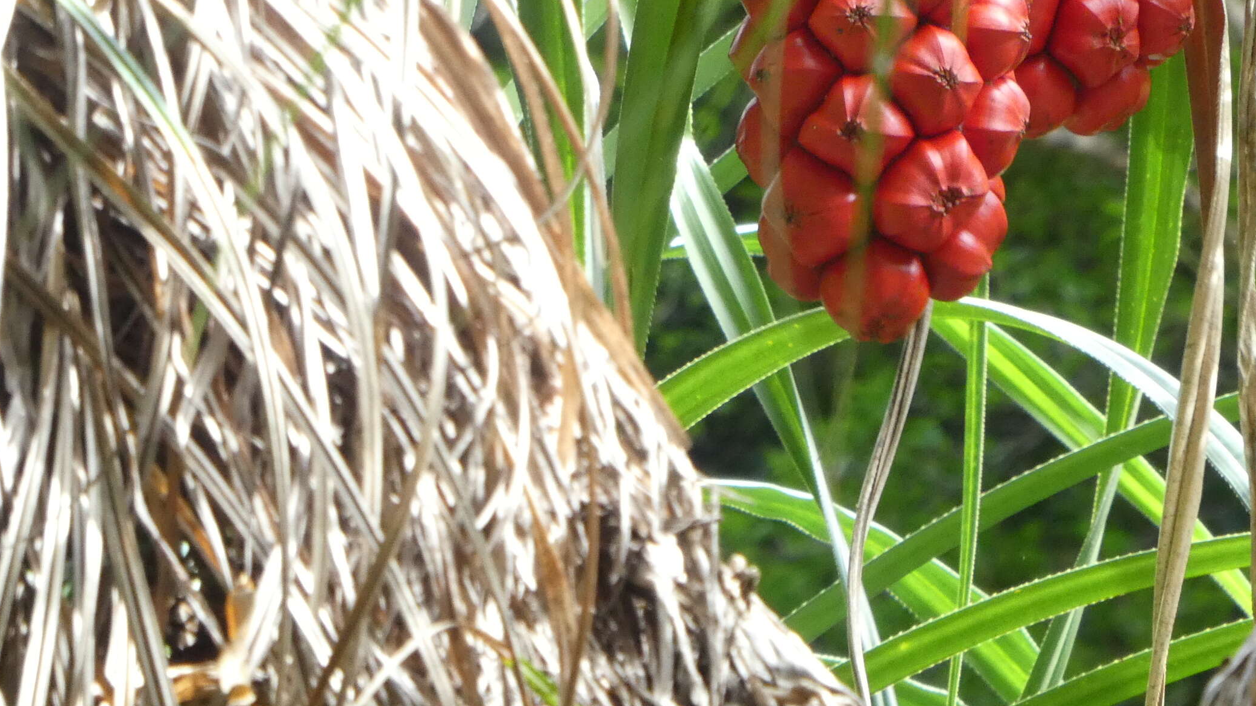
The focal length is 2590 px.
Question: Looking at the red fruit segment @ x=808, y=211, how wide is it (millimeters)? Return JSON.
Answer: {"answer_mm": 31}

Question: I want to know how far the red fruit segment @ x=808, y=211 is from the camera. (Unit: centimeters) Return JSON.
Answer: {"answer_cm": 87.6}

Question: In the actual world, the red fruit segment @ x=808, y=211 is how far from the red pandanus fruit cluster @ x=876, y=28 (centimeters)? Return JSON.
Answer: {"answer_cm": 10.9}

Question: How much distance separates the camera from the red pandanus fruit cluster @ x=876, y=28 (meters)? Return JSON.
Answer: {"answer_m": 0.789}

